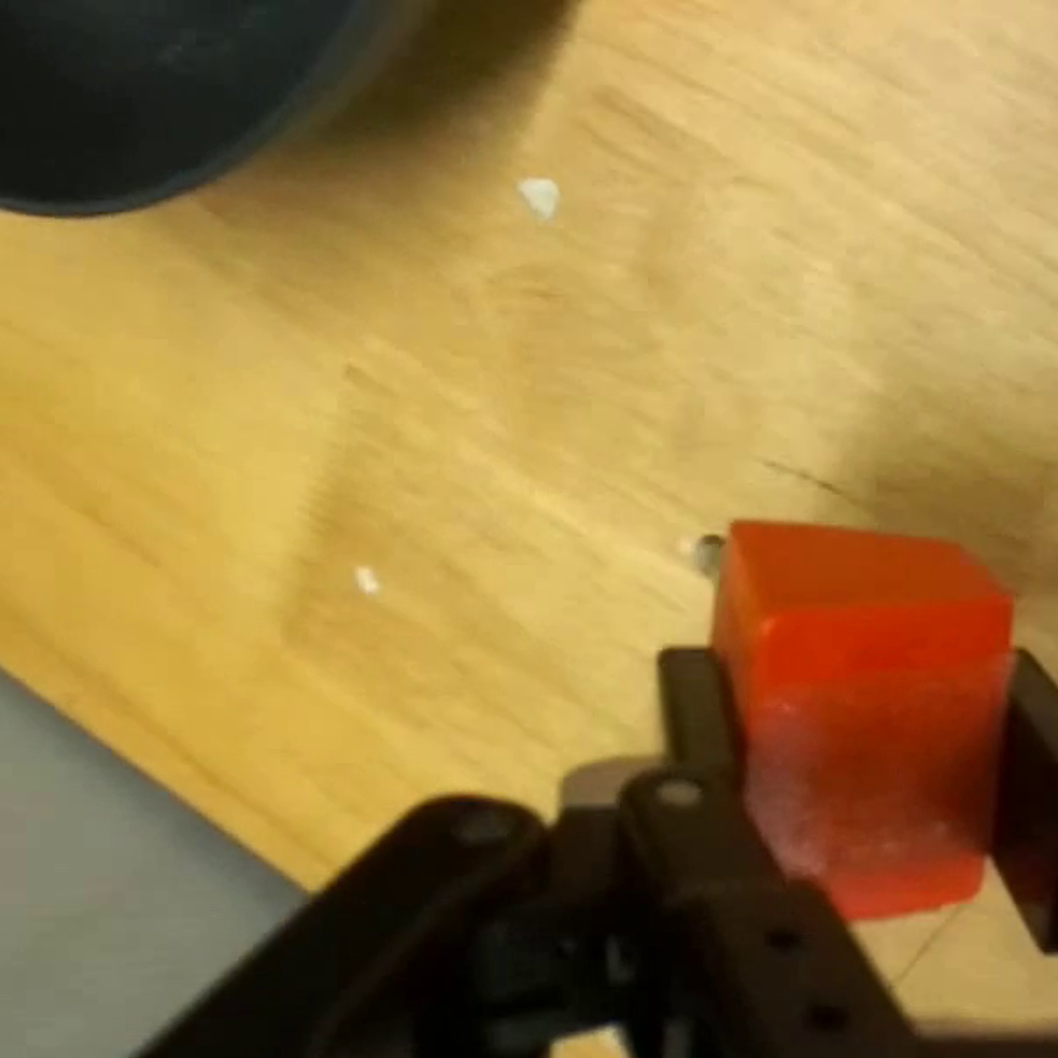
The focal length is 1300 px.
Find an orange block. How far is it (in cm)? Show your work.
Position in the image: (862, 608)
Edges: (738, 712), (1001, 744)
Size in the image = sqrt((1001 - 738)^2 + (744 - 712)^2) = 265 px
Physical size: about 3.3 cm
Depth = focal length * physical size / size in the image = 1300 * 3.3 / 265 = 16.2 cm
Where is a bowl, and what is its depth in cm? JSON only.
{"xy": [98, 105], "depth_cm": 23.6}
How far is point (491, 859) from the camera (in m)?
0.113
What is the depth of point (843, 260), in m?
0.221
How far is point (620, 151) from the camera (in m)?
0.229
